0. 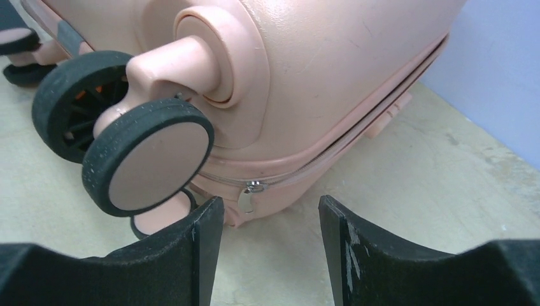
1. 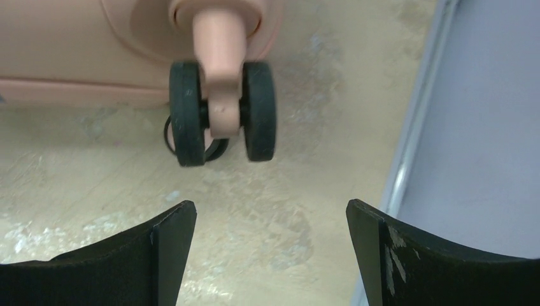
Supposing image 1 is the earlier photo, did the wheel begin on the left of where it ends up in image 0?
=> No.
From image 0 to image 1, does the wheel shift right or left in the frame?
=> Right.
